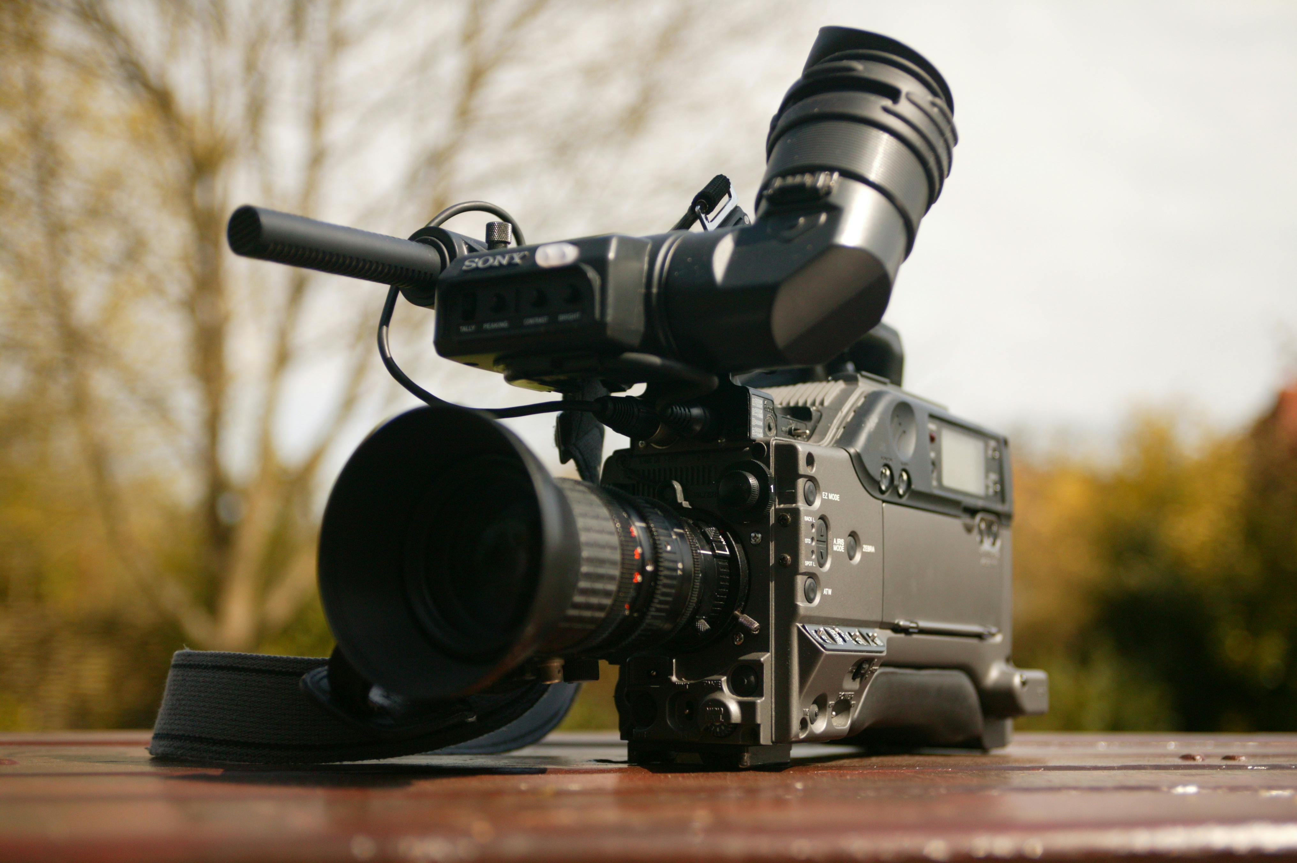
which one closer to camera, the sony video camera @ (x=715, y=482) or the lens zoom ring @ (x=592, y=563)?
the lens zoom ring
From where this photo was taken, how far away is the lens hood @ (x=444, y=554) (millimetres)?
approximately 788 millimetres
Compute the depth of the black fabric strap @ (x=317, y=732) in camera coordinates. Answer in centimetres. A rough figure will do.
approximately 85 centimetres
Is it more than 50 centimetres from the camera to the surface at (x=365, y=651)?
yes
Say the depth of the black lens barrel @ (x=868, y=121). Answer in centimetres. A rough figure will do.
approximately 82 centimetres
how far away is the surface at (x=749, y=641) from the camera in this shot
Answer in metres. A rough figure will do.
approximately 0.84 metres
